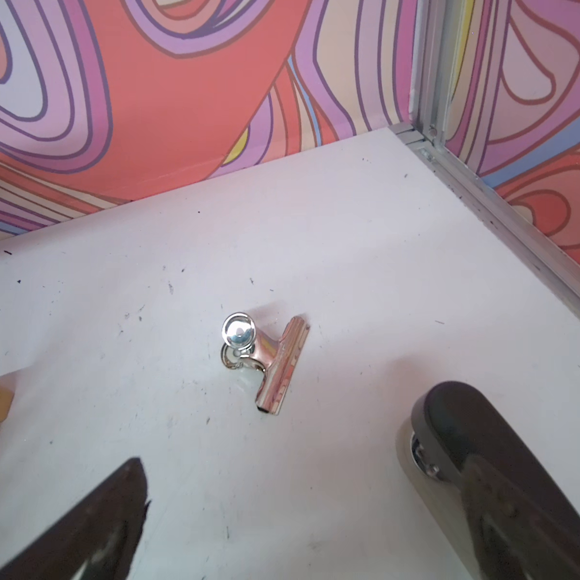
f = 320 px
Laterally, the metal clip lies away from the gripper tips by 39 mm to the left.
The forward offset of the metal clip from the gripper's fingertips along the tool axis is 112 mm.
